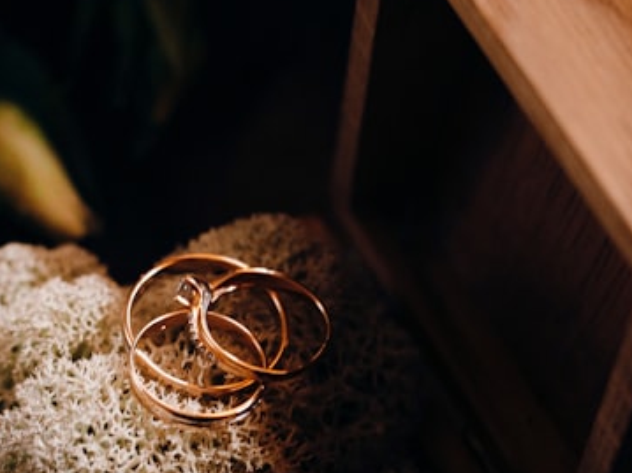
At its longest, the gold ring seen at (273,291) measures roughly two centimetres.
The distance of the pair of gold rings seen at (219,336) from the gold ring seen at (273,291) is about one centimetre.
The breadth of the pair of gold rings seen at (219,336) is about three centimetres.
